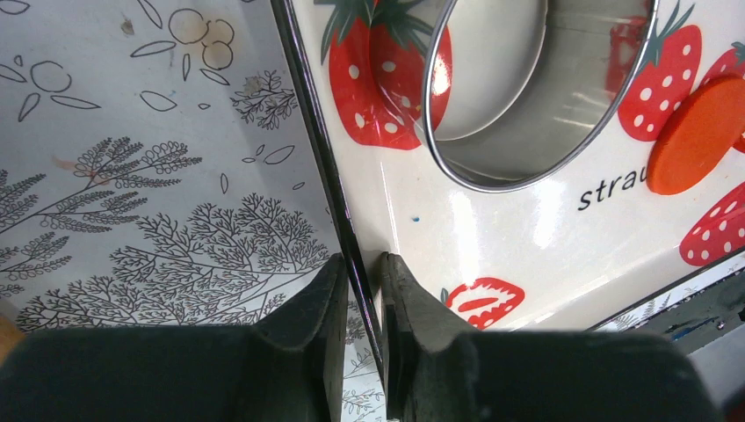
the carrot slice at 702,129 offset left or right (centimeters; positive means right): 16.9
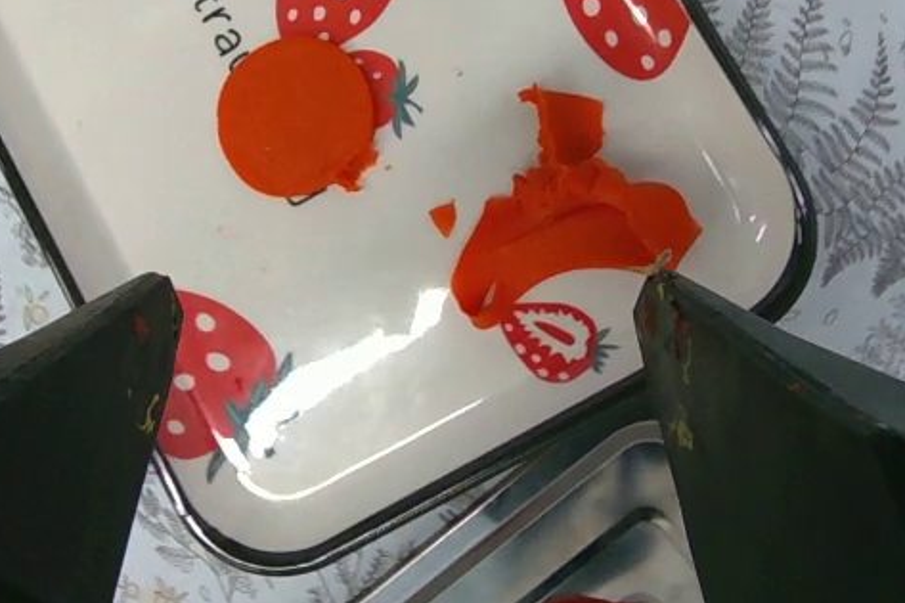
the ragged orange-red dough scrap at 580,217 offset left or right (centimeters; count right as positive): 6.4
